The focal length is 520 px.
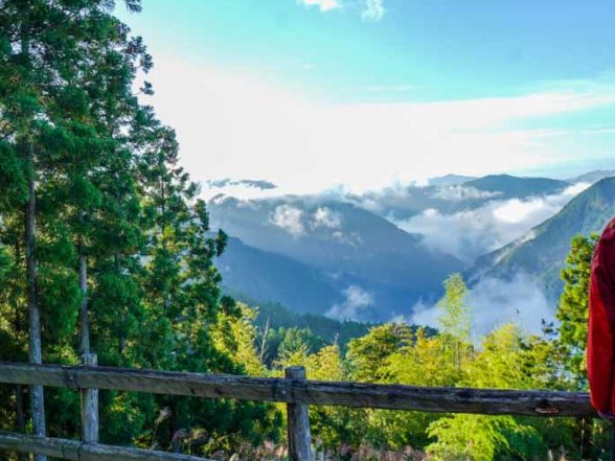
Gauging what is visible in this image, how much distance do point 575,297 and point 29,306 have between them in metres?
23.1

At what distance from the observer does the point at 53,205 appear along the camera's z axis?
1515 cm

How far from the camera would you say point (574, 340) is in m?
26.5

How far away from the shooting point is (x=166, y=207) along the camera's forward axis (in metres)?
25.5

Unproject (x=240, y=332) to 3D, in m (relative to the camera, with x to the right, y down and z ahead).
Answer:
(-4.61, 6.87, 36.20)

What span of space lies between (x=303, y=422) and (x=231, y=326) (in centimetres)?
2915

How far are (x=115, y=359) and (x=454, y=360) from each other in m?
24.1

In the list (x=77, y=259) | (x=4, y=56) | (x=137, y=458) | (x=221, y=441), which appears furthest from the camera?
(x=221, y=441)

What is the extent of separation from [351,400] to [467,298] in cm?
3432

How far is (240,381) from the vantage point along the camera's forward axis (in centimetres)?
368

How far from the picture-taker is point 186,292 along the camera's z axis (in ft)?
82.5

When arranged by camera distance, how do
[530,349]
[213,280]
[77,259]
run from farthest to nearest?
[530,349] > [213,280] > [77,259]

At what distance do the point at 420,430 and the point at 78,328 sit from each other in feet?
68.6

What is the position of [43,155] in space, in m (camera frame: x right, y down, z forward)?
(-7.38, -2.13, 14.39)

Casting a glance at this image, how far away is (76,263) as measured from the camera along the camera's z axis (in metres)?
17.9

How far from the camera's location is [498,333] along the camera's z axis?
3537 centimetres

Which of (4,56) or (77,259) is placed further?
(77,259)

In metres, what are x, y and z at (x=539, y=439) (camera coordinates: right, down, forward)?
(10.09, 9.02, 23.50)

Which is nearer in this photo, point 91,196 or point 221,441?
point 91,196

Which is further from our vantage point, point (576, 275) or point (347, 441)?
point (347, 441)

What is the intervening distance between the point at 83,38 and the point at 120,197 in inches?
328

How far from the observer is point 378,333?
40.3 meters

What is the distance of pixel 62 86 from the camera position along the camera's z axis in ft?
42.2
